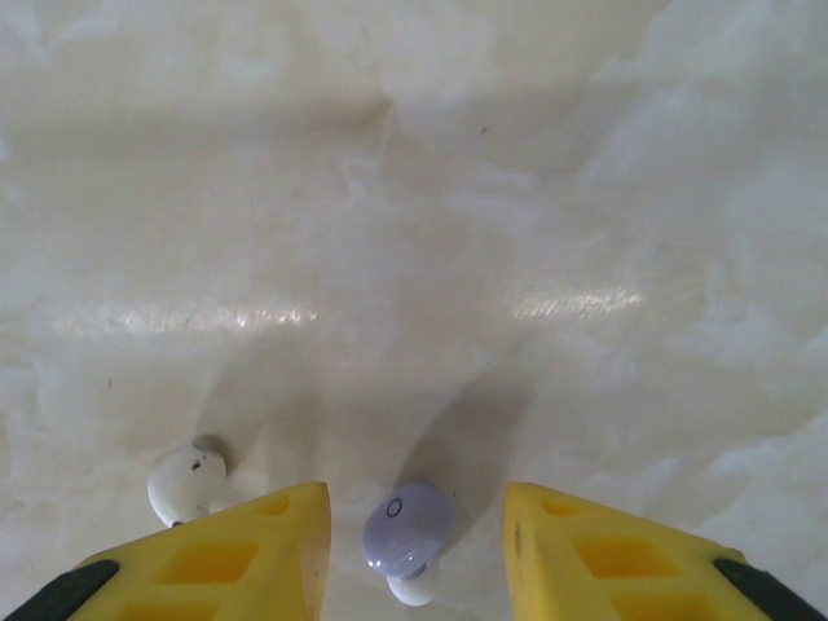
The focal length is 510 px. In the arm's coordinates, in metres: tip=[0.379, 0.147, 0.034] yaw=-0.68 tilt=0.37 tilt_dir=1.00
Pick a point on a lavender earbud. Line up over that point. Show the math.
Lavender earbud: pixel (405, 524)
Going straight down, the gripper lands at: (421, 458)
Error right in the image ≈ -0.003 m
Error up in the image ≈ -0.010 m
Image right, in the arm's axes = (cos(yaw), sin(yaw)) = (cos(-0.68), sin(-0.68)) = (0.778, -0.629)
Image up, in the arm's axes = (-sin(yaw), cos(yaw)) = (0.629, 0.778)
Move = error right × image right + error up × image up = -0.003 × (0.778, -0.629) + (-0.010) × (0.629, 0.778) = (-0.009, -0.006) m
Goal = tip + move = (0.379, 0.147) + (-0.009, -0.006) = (0.370, 0.141) m
Length of the move = √((-0.009)² + (-0.006)²) = 0.011 m
Lined up before moving (within 0.02 m)? 0.011 < 0.02, so yes
